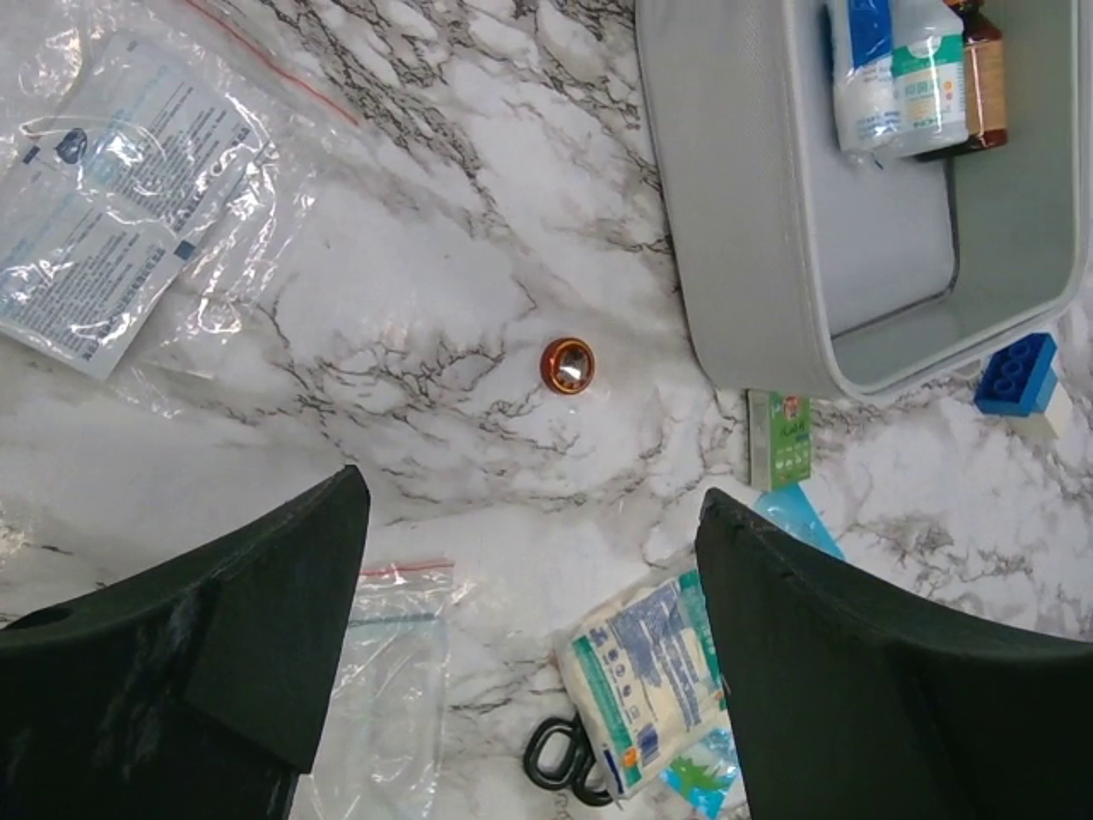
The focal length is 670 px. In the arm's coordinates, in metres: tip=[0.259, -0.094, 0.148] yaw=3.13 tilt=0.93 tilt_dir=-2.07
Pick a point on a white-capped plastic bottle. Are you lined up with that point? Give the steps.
White-capped plastic bottle: at (928, 58)
Spot straight below the gripper: (354, 440)
Error right in the image ~ 0.297 m
Error up in the image ~ 0.191 m
Image right, in the arm's axes = (cos(yaw), sin(yaw)) = (cos(3.13), sin(3.13)) = (-1.000, 0.012)
Image up, in the arm's axes = (-sin(yaw), cos(yaw)) = (-0.012, -1.000)
Move = error right * image right + error up * image up = 0.297 * (-1.000, 0.012) + 0.191 * (-0.012, -1.000) = (-0.299, -0.187) m
New position = tip + move = (0.259, -0.094) + (-0.299, -0.187) = (-0.040, -0.281) m
Length of the move = sqrt((-0.299)**2 + (-0.187)**2) = 0.353 m
Lined up (within 0.02 m)? 0.353 >= 0.02, so no
